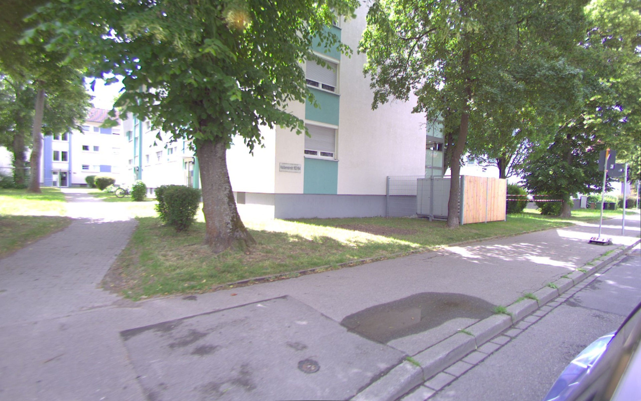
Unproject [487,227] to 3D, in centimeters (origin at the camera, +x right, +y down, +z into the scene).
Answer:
(641, 109, 1243)

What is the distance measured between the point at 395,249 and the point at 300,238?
7.52 feet

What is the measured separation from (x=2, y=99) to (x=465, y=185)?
32782 millimetres

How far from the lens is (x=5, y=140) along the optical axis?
32.0 meters

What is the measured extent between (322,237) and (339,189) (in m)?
5.53

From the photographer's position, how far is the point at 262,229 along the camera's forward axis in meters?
9.27

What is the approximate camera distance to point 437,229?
11182 millimetres

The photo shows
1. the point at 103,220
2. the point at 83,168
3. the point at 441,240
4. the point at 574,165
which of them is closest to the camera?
the point at 441,240

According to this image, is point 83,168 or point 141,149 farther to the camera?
point 83,168

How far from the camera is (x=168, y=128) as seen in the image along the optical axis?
5168 millimetres

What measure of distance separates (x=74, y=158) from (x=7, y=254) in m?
48.5

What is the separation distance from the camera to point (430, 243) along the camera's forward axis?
8505 mm

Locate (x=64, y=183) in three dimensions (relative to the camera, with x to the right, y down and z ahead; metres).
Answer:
(-35.14, -1.80, 46.32)

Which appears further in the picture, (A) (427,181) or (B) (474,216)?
(A) (427,181)

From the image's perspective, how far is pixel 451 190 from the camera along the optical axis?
38.6 feet

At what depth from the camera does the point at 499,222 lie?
14.3 m

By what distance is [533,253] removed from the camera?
8.22 m

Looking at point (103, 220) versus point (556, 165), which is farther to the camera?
point (556, 165)

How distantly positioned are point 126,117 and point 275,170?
7.50 metres

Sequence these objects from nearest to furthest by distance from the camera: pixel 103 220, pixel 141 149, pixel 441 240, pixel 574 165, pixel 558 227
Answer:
pixel 441 240
pixel 103 220
pixel 558 227
pixel 574 165
pixel 141 149

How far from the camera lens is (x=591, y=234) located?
12518 mm

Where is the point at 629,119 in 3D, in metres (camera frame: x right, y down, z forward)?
(17.31, -4.12, 18.29)

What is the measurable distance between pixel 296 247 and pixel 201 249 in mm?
1982
